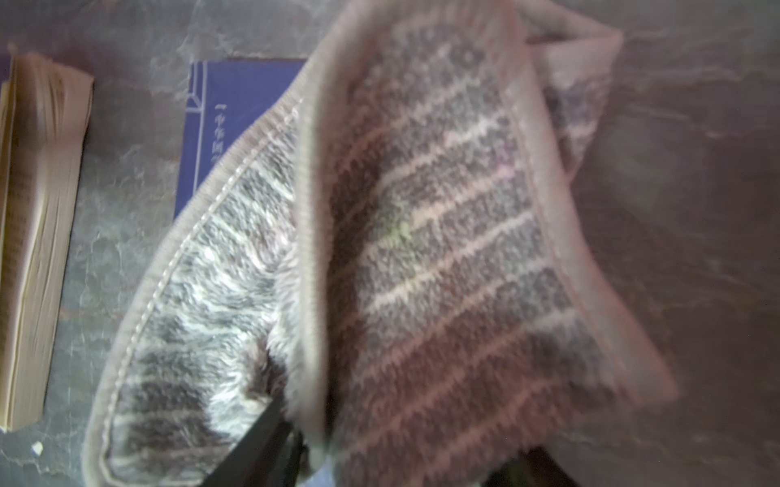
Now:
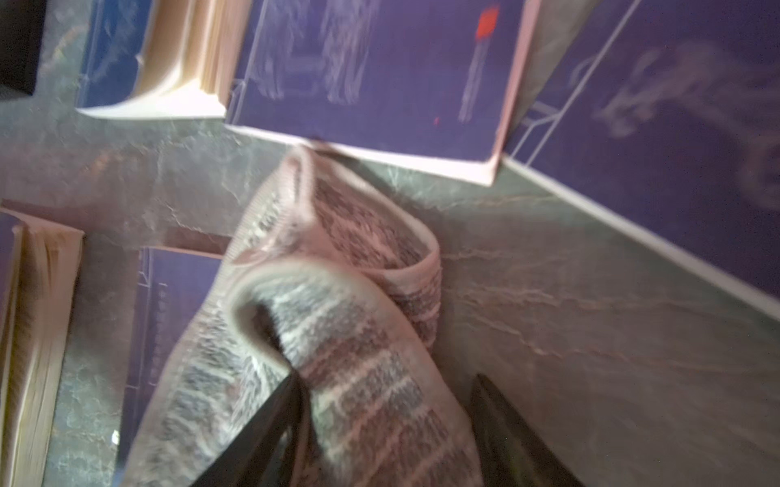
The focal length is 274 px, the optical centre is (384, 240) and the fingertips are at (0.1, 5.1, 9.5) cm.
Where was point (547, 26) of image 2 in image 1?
out of view
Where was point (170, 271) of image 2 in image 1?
[230, 88]
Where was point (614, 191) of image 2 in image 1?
out of view
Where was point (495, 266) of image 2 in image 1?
[660, 47]
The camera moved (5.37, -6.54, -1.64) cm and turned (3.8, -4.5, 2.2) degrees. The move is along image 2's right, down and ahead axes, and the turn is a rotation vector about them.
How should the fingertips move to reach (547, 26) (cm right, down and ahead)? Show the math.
Same point in image 1: out of view, so can't triangulate
Estimated depth ≈ 10.0 cm
Right of the camera ≈ 6.0 cm
Down from the camera ≈ -7.3 cm
From the fingertips = (right, down, depth) - fingertips = (6.0, -7.3, 10.0) - (0.1, 5.1, 9.5) = (5.9, -12.4, 0.5) cm
Between the fingers? no
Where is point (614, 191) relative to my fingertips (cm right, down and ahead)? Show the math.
Same point in image 1: out of view, so can't triangulate
Estimated depth ≈ 8.3 cm
Right of the camera = (x - centre x) * depth / focal length = (614 - 384) * 8.3 / 274 = 7.0 cm
Down from the camera = (y - centre y) * depth / focal length = (191 - 240) * 8.3 / 274 = -1.5 cm
From the fingertips = (right, down, depth) - fingertips = (7.0, -1.5, 8.3) - (0.1, 5.1, 9.5) = (6.9, -6.6, -1.2) cm
Between the fingers? no
